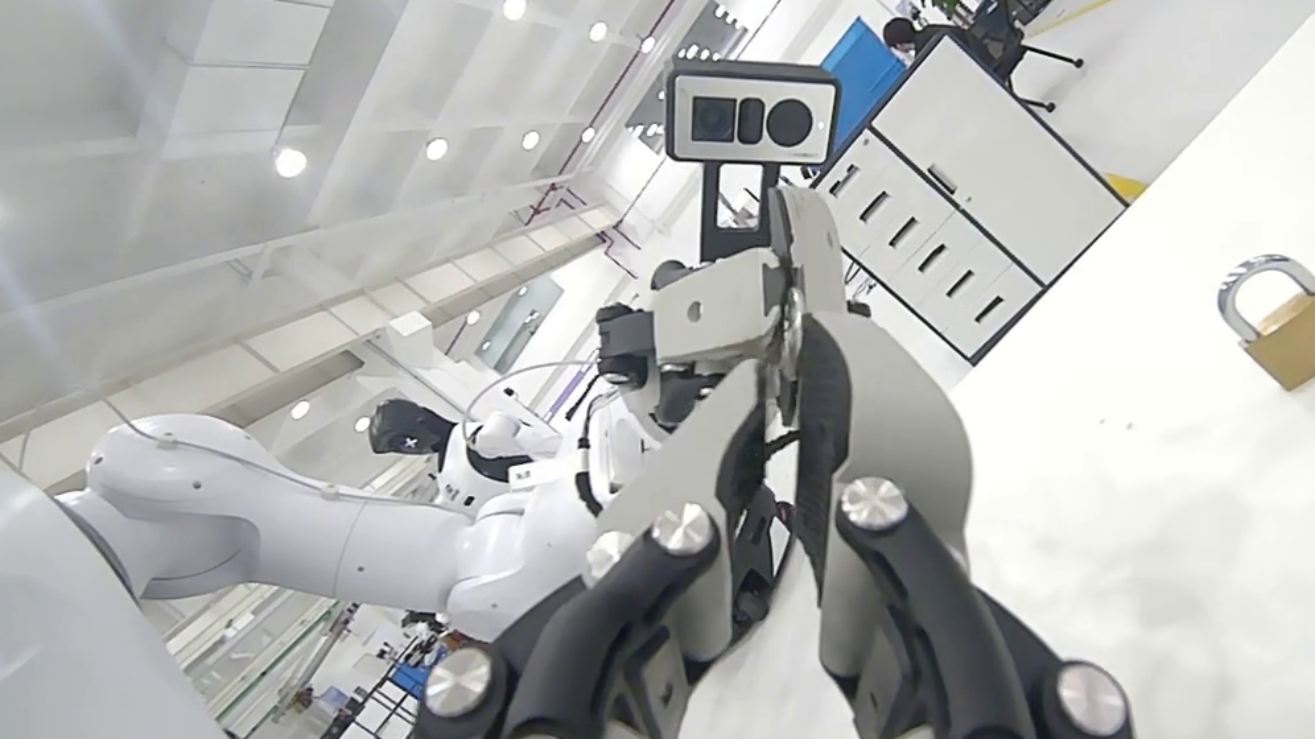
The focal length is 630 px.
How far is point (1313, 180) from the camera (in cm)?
35.0
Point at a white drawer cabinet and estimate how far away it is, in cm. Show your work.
Pixel: (947, 206)
Opposite edges: (885, 287), (1037, 117)
Size in the image = sqrt((1037 - 885)**2 + (287 - 117)**2) = 228 px
Physical size ~ 72.5 cm
Distance from the camera = focal length * physical size / size in the image = 630 * 72.5 / 228 = 200.3 cm
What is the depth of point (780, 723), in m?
0.487
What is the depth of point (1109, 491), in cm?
34.0
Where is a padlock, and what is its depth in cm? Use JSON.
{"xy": [1295, 323], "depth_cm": 26.7}
